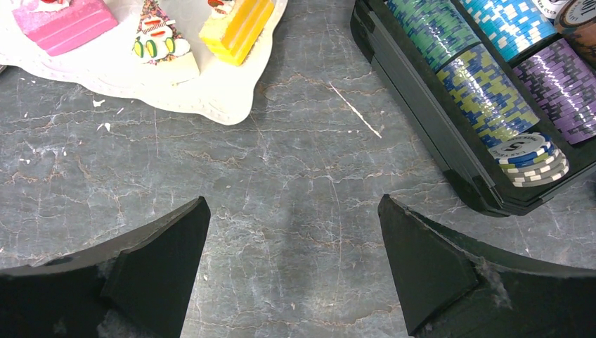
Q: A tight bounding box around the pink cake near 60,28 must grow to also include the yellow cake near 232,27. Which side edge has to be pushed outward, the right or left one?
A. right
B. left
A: A
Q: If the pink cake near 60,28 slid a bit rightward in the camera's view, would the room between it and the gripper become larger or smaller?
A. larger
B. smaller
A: B
